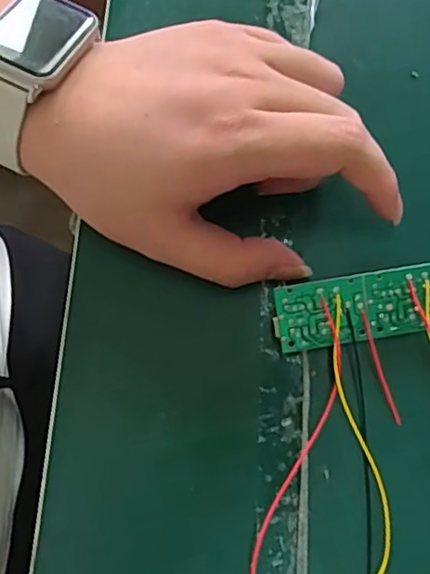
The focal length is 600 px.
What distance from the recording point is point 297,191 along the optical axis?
248 millimetres

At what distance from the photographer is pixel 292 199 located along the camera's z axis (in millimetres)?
251

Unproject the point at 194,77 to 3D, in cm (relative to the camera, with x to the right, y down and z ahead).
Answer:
(-0.7, -7.6, 21.2)

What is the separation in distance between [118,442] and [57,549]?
41mm

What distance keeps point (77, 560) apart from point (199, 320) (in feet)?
0.32

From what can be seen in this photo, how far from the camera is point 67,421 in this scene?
245mm

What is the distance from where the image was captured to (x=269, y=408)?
0.784ft

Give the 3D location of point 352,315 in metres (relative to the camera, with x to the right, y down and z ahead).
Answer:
(0.053, 0.011, 0.229)

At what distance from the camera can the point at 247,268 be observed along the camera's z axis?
234 mm

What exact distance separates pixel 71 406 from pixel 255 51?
15.6cm

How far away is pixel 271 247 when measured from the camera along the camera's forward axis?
0.767ft

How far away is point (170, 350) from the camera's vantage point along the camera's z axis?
24.8 centimetres

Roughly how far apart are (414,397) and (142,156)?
5.51 inches

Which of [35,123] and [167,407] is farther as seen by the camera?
[167,407]

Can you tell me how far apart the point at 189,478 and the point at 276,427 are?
38 millimetres

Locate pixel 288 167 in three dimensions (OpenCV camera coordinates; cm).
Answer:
(2.6, -4.3, 20.8)

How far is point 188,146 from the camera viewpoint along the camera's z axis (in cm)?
20.6

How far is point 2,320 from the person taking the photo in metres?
0.36

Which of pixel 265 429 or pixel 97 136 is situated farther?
pixel 265 429

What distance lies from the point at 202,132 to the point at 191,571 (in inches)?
6.23

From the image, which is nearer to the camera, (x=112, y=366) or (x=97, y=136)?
(x=97, y=136)
